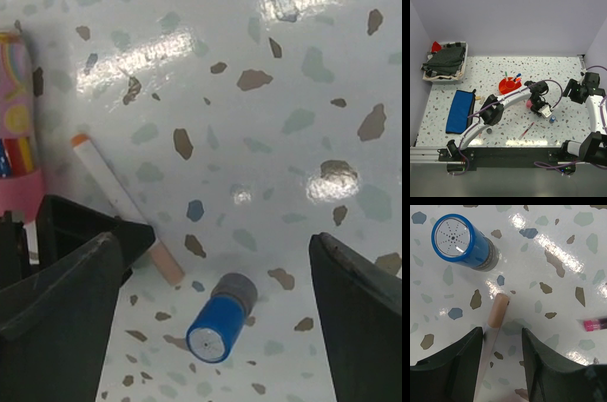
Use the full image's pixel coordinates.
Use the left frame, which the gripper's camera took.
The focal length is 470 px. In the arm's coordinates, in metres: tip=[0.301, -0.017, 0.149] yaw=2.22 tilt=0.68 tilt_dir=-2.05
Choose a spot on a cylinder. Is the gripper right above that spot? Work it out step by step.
Cylinder: at (221, 322)
Spot straight below the gripper: (293, 152)
Gap right in the picture ~ -0.028 m
Gap up in the picture ~ -0.092 m
Picture right, in the arm's axes = (cos(yaw), sin(yaw)) = (cos(2.22), sin(2.22)) = (-0.605, 0.797)
Picture up, in the arm's axes = (-sin(yaw), cos(yaw)) = (-0.797, -0.605)
Move = gap right * picture right + gap up * picture up = -0.028 * (-0.605, 0.797) + (-0.092) * (-0.797, -0.605) = (0.090, 0.033) m
Goal = tip + move = (0.301, -0.017) + (0.090, 0.033) = (0.391, 0.016) m
Length of the move = sqrt(0.090**2 + 0.033**2) = 0.096 m
Lined up (within 0.02 m)? 0.096 >= 0.02, so no
